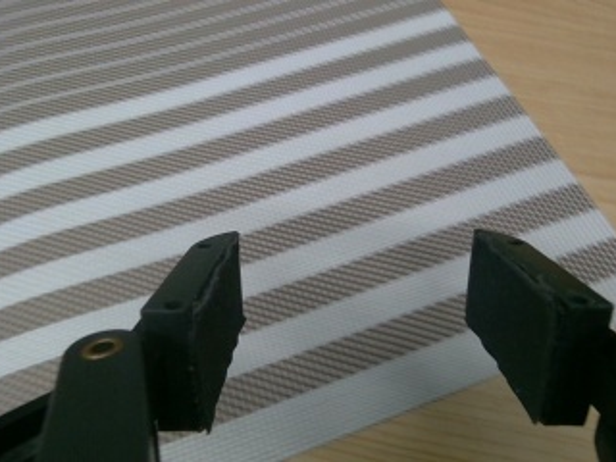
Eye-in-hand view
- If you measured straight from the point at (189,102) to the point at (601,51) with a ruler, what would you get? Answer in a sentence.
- Going straight from the point at (189,102) to the point at (601,51) covers 7.2 in.
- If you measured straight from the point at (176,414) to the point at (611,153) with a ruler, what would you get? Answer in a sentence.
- Going straight from the point at (176,414) to the point at (611,153) covers 6.9 in.
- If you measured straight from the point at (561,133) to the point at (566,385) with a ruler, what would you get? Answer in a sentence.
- Going straight from the point at (561,133) to the point at (566,385) covers 5.0 in.
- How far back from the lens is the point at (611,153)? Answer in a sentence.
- The depth of the point at (611,153) is 6.2 in.
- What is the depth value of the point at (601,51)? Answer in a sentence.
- The distance between the camera and the point at (601,51) comes out to 7.0 in.
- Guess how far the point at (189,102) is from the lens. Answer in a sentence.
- The distance between the lens and the point at (189,102) is 7.2 in.
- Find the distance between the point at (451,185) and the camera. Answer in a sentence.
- The distance between the camera and the point at (451,185) comes out to 6.1 in.
